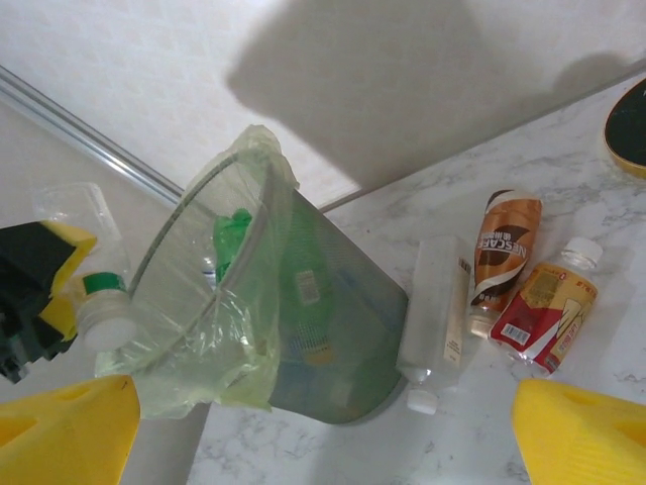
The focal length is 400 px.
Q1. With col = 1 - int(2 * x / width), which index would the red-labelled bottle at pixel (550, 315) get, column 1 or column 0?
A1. column 0

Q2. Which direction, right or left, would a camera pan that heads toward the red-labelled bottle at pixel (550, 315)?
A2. right

